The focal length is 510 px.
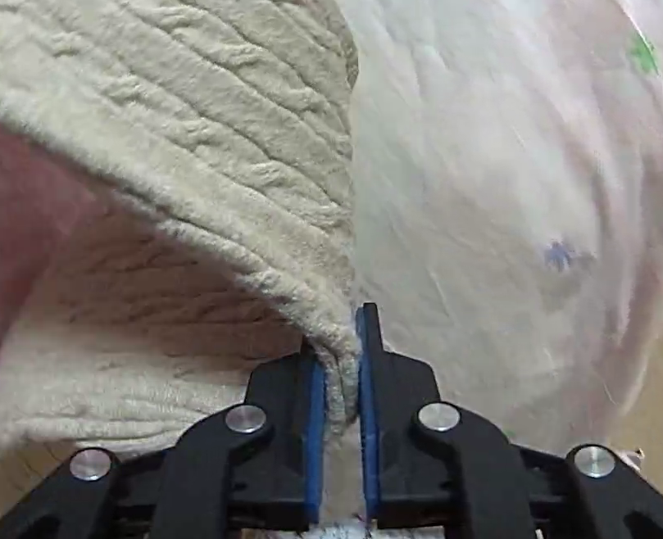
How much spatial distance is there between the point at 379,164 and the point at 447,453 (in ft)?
0.526

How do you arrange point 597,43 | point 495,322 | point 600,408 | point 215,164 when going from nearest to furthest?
point 215,164 → point 597,43 → point 495,322 → point 600,408

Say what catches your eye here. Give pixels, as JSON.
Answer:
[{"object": "beige cable-knit sweater", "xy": [116, 8]}]

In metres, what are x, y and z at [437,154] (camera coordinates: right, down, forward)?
(0.047, -0.050, 0.216)

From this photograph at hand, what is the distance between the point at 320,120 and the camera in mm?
101

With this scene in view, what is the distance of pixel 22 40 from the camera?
0.061 metres

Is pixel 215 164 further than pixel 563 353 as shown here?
No

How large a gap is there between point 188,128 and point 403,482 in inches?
2.58

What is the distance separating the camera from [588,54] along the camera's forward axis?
209 mm

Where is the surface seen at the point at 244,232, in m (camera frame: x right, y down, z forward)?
(-0.015, -0.006, 0.086)

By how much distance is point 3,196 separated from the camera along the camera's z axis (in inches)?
5.54

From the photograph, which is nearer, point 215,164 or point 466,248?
point 215,164

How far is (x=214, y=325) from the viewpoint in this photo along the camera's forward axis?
0.111 meters

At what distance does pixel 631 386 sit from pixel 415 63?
26.7 cm

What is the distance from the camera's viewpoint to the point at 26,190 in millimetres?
147

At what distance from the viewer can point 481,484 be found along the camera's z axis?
0.214ft

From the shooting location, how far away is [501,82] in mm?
209
